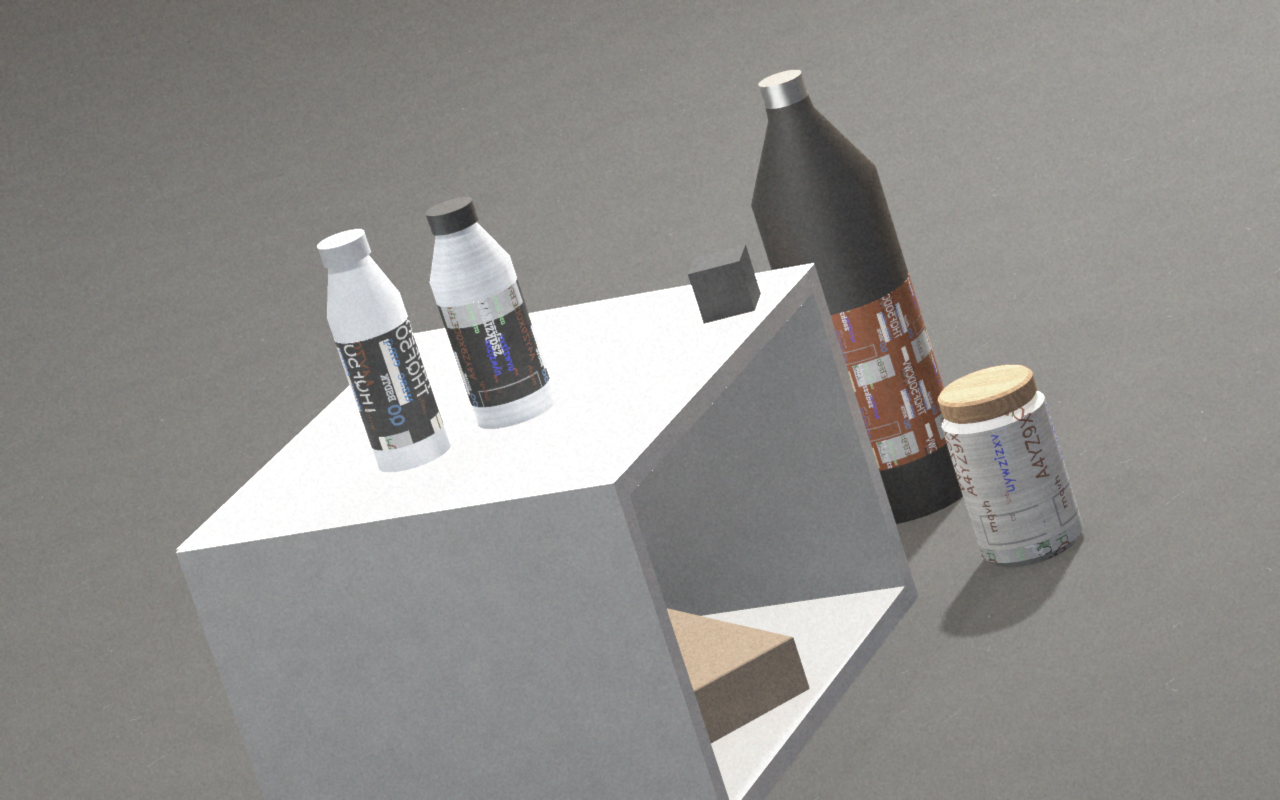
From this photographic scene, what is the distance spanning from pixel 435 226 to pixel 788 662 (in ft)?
1.16

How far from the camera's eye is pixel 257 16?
19.130 feet

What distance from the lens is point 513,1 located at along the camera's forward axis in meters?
5.52

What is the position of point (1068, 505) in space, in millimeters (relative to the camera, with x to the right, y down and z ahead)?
(278, 68, 3499)

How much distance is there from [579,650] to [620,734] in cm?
5.8

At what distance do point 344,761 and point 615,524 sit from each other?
0.859ft

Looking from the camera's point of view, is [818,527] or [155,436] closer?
[818,527]

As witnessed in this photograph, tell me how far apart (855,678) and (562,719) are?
0.848ft

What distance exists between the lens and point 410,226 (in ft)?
15.73

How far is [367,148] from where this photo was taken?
5.12 m

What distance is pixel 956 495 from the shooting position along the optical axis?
3661mm

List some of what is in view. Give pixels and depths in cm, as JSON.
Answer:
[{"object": "jar", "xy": [1009, 466], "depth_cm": 347.4}, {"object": "bottle", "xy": [860, 288], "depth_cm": 360.4}]

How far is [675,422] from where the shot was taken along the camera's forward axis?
3229mm

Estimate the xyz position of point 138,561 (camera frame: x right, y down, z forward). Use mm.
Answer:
(-382, 123, 4103)

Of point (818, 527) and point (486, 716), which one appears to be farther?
point (818, 527)

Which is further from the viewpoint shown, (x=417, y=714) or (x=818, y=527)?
(x=818, y=527)

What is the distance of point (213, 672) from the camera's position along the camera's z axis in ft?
12.47

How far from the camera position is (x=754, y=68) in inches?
194.89
